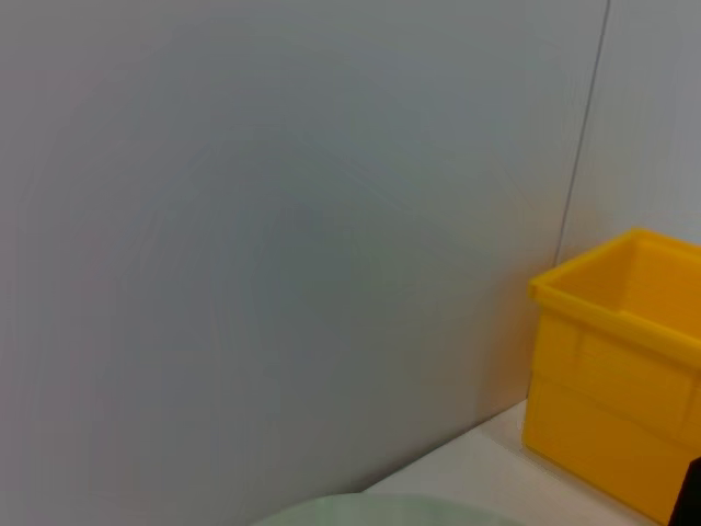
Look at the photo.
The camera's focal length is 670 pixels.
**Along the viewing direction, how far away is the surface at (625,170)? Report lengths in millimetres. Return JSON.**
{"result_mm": 462}

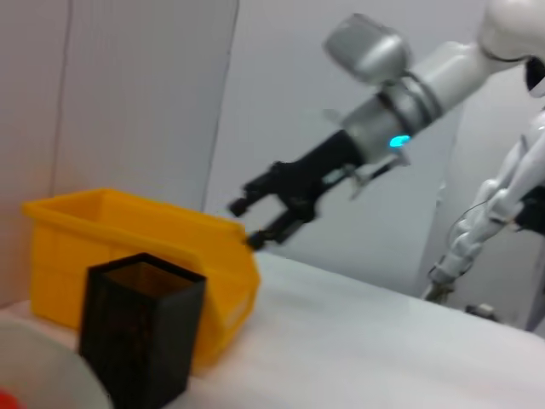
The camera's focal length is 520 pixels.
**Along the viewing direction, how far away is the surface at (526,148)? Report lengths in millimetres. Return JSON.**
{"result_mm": 1946}

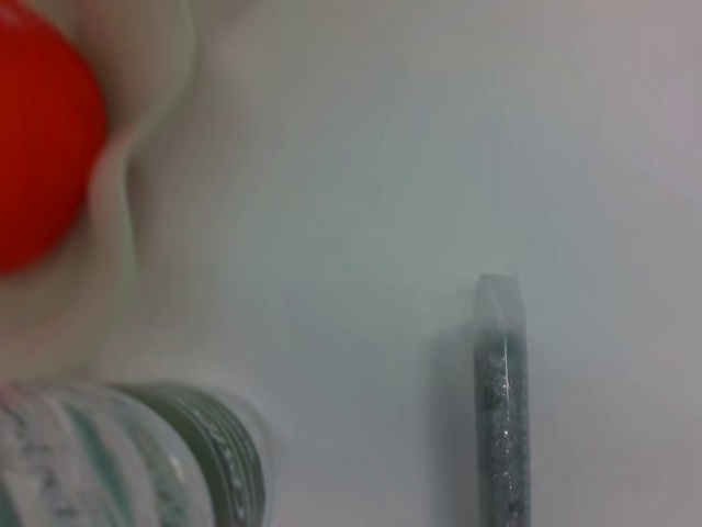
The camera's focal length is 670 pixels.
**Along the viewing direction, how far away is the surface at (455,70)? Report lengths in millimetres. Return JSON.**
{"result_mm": 224}

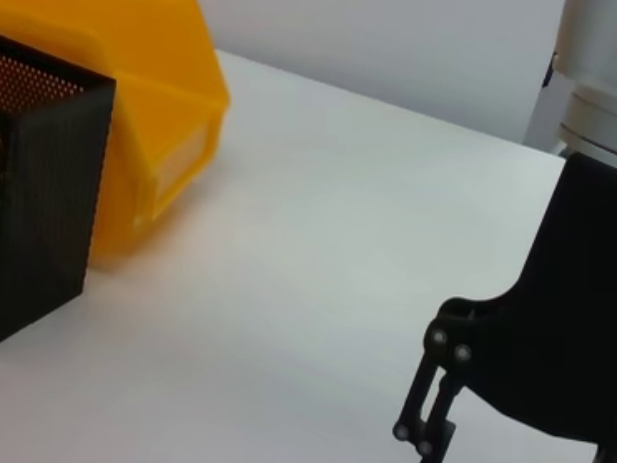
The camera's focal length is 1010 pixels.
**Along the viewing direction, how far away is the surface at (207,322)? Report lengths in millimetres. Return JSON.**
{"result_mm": 498}

